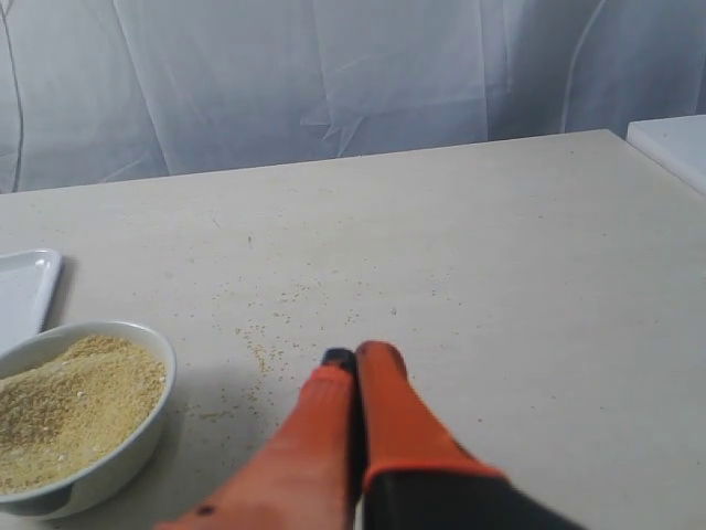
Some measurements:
How far into the scene is the spot at (x=387, y=434), counting from the camera? Use cm. Answer in a sentence.
That's 8.2 centimeters.
Need the farther of the spot at (x=458, y=481) and the spot at (x=361, y=71) from the camera. Tell me briefly.
the spot at (x=361, y=71)
The spot at (x=94, y=414) — depth? Use cm. Tell me briefly.
Around 31.1 centimeters.
For my depth test, please say which of the spot at (x=35, y=137) and the spot at (x=637, y=165) is the farther object. Answer in a sentence.
That's the spot at (x=35, y=137).
In this photo, does the spot at (x=498, y=214) lie less than 30 centimeters from the point the shot was taken from? True or false?
false
How far would I have to move to get from the spot at (x=35, y=137) to the spot at (x=458, y=481) in a straight line? Use cm. Tell me briefly.
Approximately 87.9 centimeters.
Find the distance between the spot at (x=361, y=71) and the spot at (x=387, y=434). Use cm. Tell me briefly.
Roughly 71.1 centimeters in a straight line.
